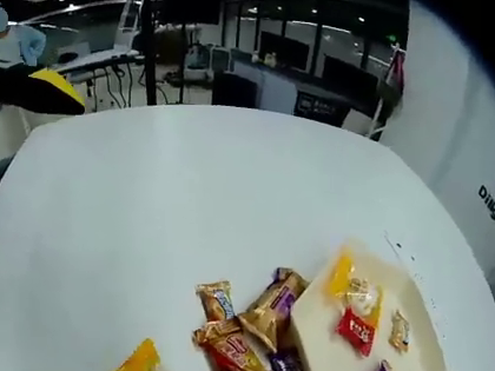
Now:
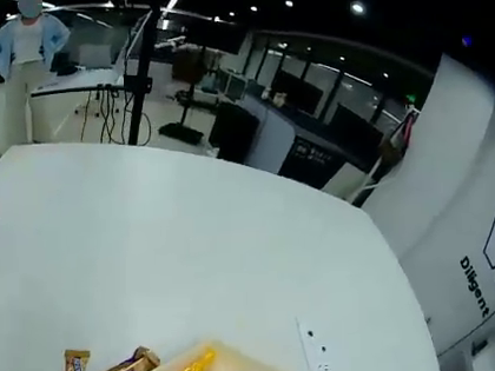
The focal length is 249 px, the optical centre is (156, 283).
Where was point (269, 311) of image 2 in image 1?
[362, 226]
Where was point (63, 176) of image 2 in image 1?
[109, 135]
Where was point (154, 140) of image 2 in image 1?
hidden
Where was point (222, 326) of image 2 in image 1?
[335, 241]
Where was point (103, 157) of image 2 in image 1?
[143, 116]
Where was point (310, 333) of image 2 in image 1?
[398, 245]
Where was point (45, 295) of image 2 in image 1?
[144, 235]
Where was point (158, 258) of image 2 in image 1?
[251, 186]
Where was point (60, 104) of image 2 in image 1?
hidden
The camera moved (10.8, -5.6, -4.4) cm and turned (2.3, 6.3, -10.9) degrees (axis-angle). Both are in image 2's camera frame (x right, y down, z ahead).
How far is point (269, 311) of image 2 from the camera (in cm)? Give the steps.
In image 1: (362, 226)
Lens distortion: too large to triangulate
Estimated depth ~ 33.2 cm
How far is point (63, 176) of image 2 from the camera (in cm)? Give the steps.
In image 1: (109, 135)
Lens distortion: too large to triangulate
Estimated depth ~ 43.2 cm
